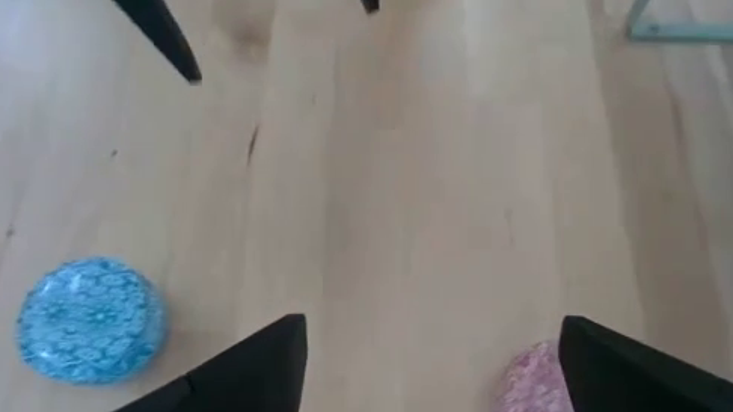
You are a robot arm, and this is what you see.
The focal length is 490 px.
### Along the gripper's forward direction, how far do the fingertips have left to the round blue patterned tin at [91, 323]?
Approx. 109 millimetres.

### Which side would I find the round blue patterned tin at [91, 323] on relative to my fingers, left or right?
Left.

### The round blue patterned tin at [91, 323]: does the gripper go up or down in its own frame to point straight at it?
Down.

